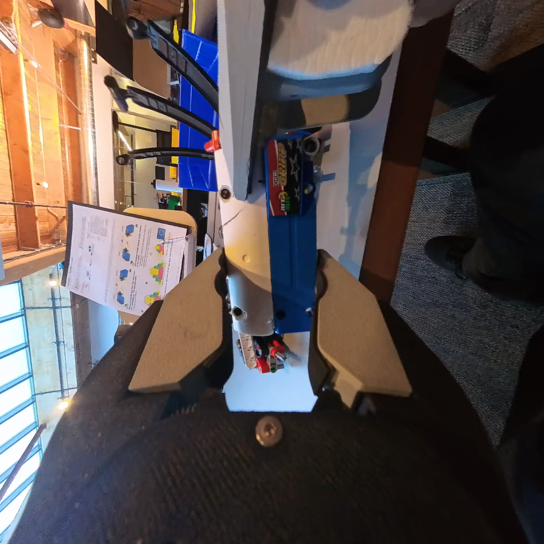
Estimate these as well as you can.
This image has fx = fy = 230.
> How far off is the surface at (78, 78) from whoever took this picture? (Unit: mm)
Maybe 4804 mm.
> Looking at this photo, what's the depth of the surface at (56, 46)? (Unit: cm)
Looks like 465.3 cm.
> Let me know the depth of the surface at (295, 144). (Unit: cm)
Looks like 10.2 cm.
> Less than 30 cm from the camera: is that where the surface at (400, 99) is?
Yes
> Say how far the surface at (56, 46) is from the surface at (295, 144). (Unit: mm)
The distance is about 7791 mm.
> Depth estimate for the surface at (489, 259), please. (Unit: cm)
That's 42.2 cm.
